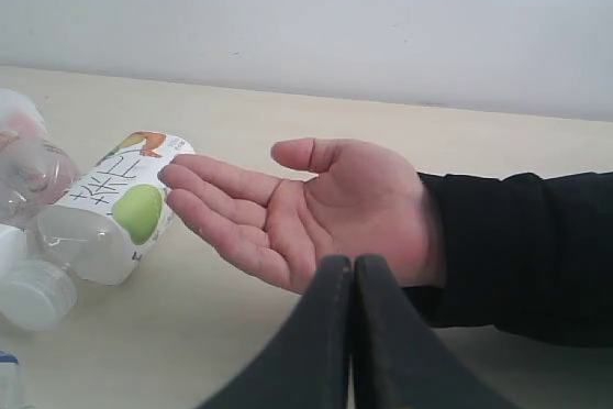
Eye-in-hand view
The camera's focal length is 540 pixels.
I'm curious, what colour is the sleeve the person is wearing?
The sleeve is black.
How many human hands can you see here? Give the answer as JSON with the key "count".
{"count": 1}
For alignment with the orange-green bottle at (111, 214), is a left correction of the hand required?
Yes
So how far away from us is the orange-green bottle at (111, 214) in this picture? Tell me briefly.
Around 13.7 in.
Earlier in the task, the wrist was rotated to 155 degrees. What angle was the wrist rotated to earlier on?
The wrist was rotated to 155 degrees.
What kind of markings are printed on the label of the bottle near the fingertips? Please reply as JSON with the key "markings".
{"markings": "pictures of fruit and dark written characters"}
